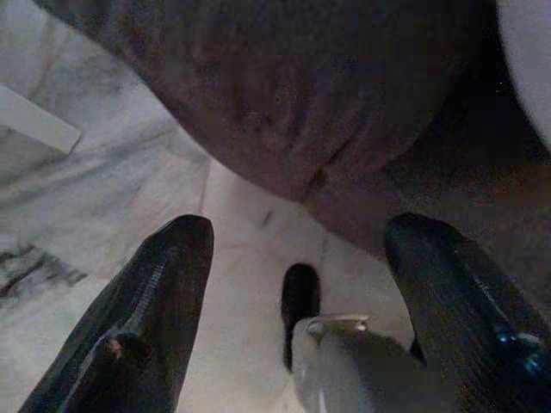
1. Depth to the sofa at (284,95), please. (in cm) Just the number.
13.5
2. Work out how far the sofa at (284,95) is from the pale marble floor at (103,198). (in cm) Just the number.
62.7
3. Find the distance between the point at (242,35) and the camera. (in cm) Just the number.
12.1
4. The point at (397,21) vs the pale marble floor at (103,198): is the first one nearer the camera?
Yes.
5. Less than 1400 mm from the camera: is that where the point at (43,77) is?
Yes.
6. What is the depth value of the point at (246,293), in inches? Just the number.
25.2
